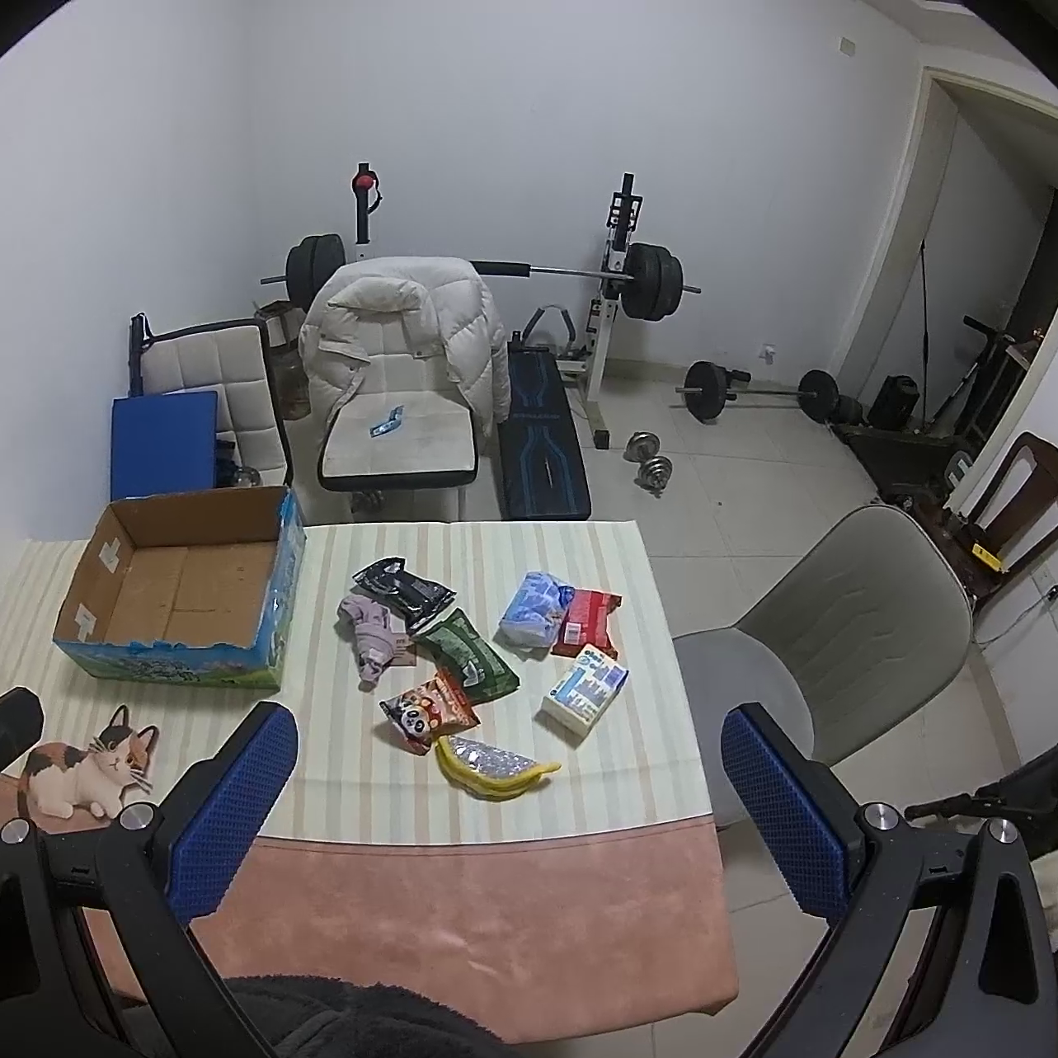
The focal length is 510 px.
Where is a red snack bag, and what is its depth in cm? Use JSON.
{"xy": [432, 708], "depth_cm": 56.0}
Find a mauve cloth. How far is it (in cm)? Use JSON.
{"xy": [602, 932], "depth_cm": 43.6}
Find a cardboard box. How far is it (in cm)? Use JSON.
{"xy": [181, 593], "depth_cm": 65.5}
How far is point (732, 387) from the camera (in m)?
2.51
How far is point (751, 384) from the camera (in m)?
2.53
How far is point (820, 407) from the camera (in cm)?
242.6
